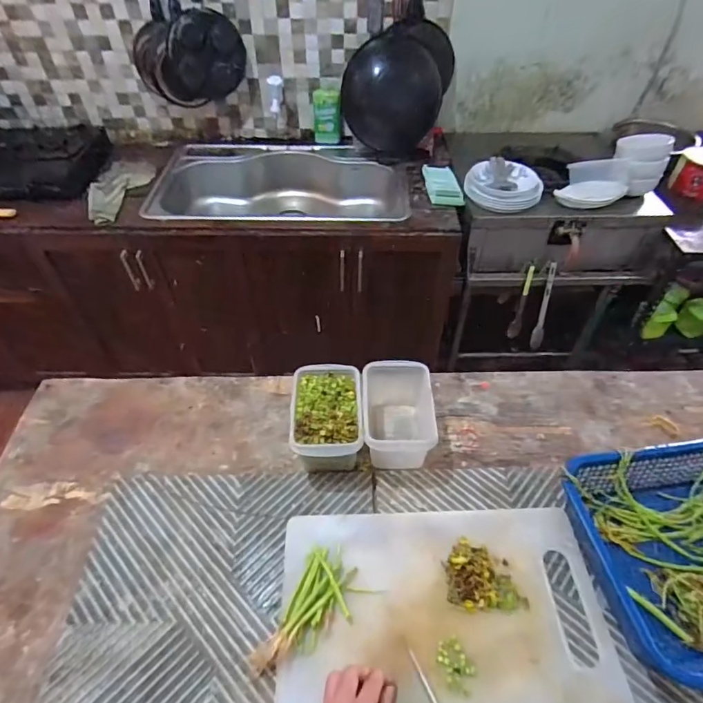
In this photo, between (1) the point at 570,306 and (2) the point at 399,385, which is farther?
(1) the point at 570,306

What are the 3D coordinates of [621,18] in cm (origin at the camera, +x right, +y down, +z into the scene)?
(87.5, -107.9, 148.3)

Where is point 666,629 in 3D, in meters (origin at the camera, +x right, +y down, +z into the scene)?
(0.382, 0.337, 0.555)

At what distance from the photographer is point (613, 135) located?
1607 mm

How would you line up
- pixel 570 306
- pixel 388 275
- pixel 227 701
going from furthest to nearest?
1. pixel 570 306
2. pixel 388 275
3. pixel 227 701

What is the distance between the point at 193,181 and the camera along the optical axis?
63.94 inches

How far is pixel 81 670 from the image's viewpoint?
1.778 ft

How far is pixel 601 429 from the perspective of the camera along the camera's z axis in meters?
0.764

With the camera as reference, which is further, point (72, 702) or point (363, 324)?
point (363, 324)

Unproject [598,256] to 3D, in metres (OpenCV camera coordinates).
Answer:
(0.741, -0.285, 1.373)

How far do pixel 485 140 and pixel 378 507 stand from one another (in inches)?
58.60

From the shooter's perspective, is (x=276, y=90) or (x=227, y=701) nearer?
(x=227, y=701)

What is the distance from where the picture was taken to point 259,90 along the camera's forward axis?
5.234 feet

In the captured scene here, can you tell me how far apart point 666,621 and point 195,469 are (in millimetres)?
665

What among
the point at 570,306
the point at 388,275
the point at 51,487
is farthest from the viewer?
the point at 570,306

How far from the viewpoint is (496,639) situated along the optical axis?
0.552 m

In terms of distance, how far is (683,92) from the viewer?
1.502 metres

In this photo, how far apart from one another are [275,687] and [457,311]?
1252 millimetres

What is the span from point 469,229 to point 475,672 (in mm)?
1130

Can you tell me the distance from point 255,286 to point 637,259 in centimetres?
122.3

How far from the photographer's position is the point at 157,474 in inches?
28.03

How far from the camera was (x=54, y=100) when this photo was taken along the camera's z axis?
1.641 m

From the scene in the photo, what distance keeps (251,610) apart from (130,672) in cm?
14.8
